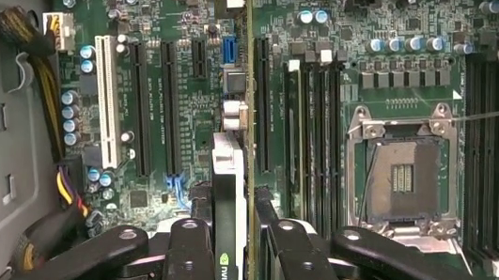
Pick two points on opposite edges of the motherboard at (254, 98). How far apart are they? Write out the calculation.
Physical size ≈ 27.4 cm
Edges: (63, 101), (470, 96)
Apparent size = sqrt((470 - 63)^2 + (101 - 96)^2) = 407 px
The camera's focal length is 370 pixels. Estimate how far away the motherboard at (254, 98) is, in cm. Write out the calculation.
Distance = focal length * physical size / apparent size = 370 * 27.4 / 407 = 24.9 cm
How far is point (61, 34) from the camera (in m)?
0.22
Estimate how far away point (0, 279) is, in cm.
17.9
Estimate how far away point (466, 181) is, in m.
0.25
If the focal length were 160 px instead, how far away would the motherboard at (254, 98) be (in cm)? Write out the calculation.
Distance = focal length * physical size / apparent size = 160 * 27.4 / 407 = 10.8 cm
